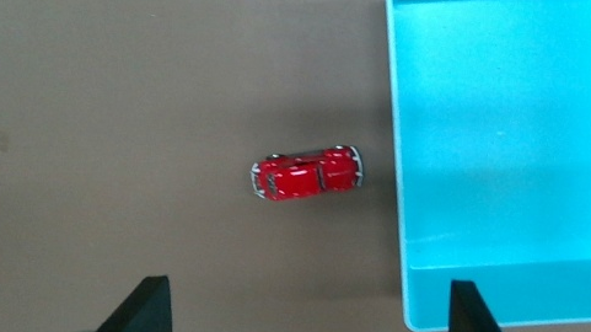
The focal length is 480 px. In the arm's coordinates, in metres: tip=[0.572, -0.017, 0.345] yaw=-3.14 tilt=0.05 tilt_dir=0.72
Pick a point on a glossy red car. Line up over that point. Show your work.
Glossy red car: pixel (281, 177)
Where the gripper would land: (344, 126)
Error right in the image ≈ -0.062 m
Error up in the image ≈ -0.046 m
Image right, in the arm's axes = (cos(yaw), sin(yaw)) = (cos(-3.14), sin(-3.14)) = (-1.000, -0.002)
Image up, in the arm's axes = (-sin(yaw), cos(yaw)) = (0.002, -1.000)
Move = error right × image right + error up × image up = -0.062 × (-1.000, -0.002) + (-0.046) × (0.002, -1.000) = (0.062, 0.046) m
Goal = tip + move = (0.572, -0.017) + (0.062, 0.046) = (0.634, 0.029) m
Length of the move = √(0.062² + 0.046²) = 0.077 m
Already lined up (within 0.02 m)? 0.077 ≥ 0.02, so no
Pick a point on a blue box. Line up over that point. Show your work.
Blue box: pixel (535, 76)
Where the gripper would land: (344, 126)
Error right in the image ≈ 0.201 m
Error up in the image ≈ 0.051 m
Image right, in the arm's axes = (cos(yaw), sin(yaw)) = (cos(-3.14), sin(-3.14)) = (-1.000, -0.002)
Image up, in the arm's axes = (-sin(yaw), cos(yaw)) = (0.002, -1.000)
Move = error right × image right + error up × image up = 0.201 × (-1.000, -0.002) + 0.051 × (0.002, -1.000) = (-0.201, -0.051) m
Goal = tip + move = (0.572, -0.017) + (-0.201, -0.051) = (0.371, -0.068) m
Length of the move = √((-0.201)² + (-0.051)²) = 0.207 m
Already lined up (within 0.02 m)? 0.207 ≥ 0.02, so no
